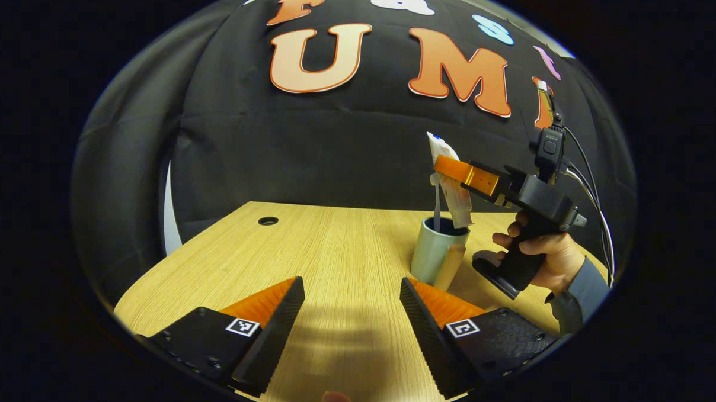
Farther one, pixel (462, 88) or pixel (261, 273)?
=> pixel (462, 88)
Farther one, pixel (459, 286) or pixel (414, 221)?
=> pixel (414, 221)
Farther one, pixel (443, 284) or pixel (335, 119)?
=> pixel (335, 119)
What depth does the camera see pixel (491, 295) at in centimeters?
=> 22.9
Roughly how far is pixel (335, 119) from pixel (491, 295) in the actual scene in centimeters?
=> 62.3
